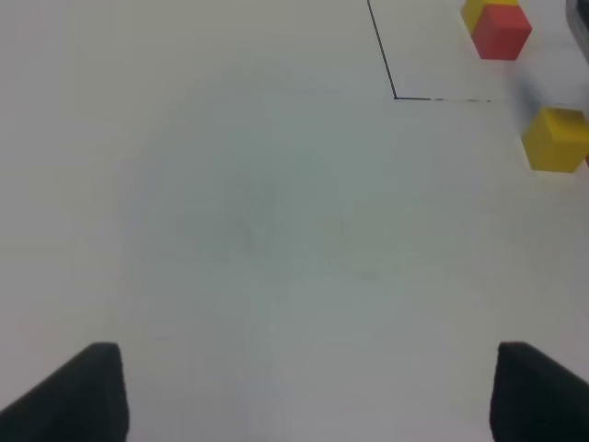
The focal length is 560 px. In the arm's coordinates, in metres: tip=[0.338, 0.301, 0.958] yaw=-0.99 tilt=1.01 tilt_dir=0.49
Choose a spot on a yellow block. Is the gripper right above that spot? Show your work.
Yellow block: pixel (555, 140)
Where the gripper would land: below the picture
Offset right in the picture ≈ 0.246 m
Offset up in the picture ≈ 0.284 m
Picture right, in the arm's axes = (cos(yaw), sin(yaw)) = (cos(-0.99), sin(-0.99)) = (0.549, -0.836)
Picture up, in the arm's axes = (-sin(yaw), cos(yaw)) = (0.836, 0.549)
Move = offset right * picture right + offset up * picture up = 0.246 * (0.549, -0.836) + 0.284 * (0.836, 0.549) = (0.372, -0.050) m
New position = tip + move = (0.338, 0.301) + (0.372, -0.050) = (0.710, 0.251) m
Distance to move = sqrt(0.372^2 + (-0.050)^2) = 0.375 m
Lined up (within 0.02 m)? 0.375 >= 0.02, so no
